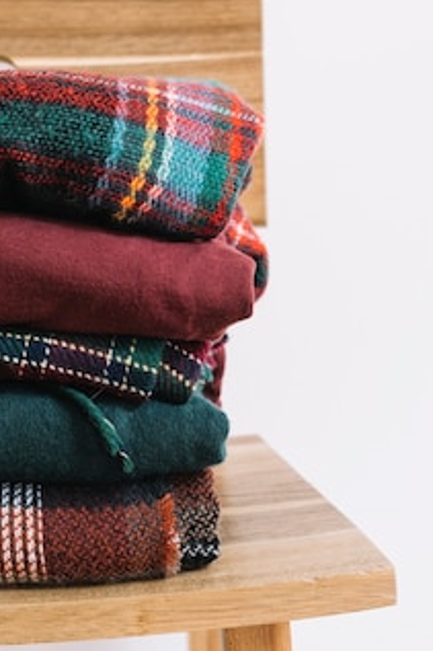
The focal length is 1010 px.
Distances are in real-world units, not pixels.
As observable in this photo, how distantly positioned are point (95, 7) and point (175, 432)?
18.3 inches

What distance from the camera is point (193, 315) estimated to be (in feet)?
1.38

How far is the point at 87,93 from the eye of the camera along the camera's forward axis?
41 centimetres

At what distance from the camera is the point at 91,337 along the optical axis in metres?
0.43

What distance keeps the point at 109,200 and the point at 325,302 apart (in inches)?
22.5

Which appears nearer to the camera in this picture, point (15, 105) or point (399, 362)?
point (15, 105)

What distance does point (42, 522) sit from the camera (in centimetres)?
41

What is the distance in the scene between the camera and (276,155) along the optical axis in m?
0.96

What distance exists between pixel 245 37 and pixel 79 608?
517mm

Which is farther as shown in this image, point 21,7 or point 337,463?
point 337,463

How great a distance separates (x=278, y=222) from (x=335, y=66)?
0.16 metres

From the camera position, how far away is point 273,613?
0.39m

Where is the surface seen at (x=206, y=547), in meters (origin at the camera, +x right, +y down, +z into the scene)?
(0.00, 0.09, 0.42)

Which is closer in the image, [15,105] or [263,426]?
[15,105]

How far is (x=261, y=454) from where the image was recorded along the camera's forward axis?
2.28ft

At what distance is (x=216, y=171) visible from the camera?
0.44 meters

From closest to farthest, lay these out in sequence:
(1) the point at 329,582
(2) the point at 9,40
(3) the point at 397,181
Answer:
(1) the point at 329,582 → (2) the point at 9,40 → (3) the point at 397,181

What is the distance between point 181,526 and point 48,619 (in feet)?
0.22

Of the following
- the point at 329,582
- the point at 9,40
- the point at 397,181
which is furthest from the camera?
the point at 397,181

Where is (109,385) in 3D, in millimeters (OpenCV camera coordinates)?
(-45, 25, 422)

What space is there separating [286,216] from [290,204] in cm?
1

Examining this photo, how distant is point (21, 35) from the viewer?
78 centimetres

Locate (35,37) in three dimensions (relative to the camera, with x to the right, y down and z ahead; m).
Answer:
(-0.14, -0.23, 0.78)
